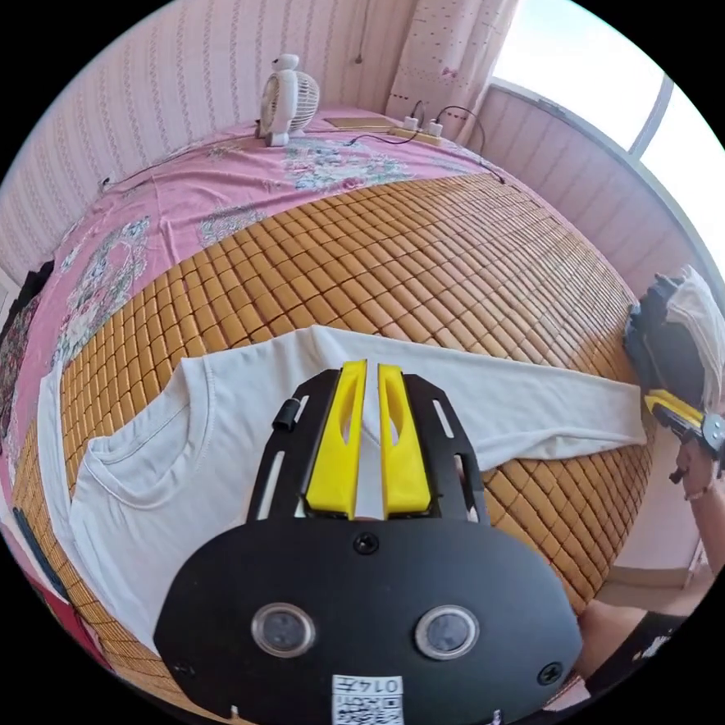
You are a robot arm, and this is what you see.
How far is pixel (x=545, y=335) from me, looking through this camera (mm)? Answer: 351 mm
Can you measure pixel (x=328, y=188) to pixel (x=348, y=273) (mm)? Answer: 318 mm
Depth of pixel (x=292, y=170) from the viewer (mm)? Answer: 520 mm
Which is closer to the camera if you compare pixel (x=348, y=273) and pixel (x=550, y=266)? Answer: pixel (x=348, y=273)
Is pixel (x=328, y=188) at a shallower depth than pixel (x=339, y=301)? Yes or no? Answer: no
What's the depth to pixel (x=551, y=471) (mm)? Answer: 253 mm
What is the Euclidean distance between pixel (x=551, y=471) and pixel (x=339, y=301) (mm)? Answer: 418 mm
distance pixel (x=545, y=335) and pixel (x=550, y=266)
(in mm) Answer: 268 mm
